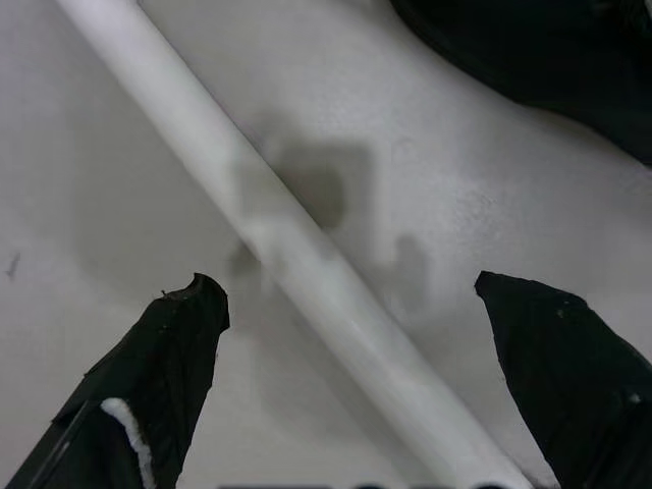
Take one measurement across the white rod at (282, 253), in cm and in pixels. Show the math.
Actual span ≈ 2.6 cm
Edge pixels: (263, 269), (317, 225)
Span in pixels = sqrt((317 - 263)^2 + (269 - 225)^2) = 70 px
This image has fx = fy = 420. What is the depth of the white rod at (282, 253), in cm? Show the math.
Depth = focal length * actual span / span in pixels = 420 * 2.6 / 70 = 15.6 cm
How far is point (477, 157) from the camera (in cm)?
16.6
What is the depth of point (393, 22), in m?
0.163
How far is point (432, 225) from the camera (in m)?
0.170
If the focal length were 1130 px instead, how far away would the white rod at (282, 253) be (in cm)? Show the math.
Depth = focal length * actual span / span in pixels = 1130 * 2.6 / 70 = 42.0 cm
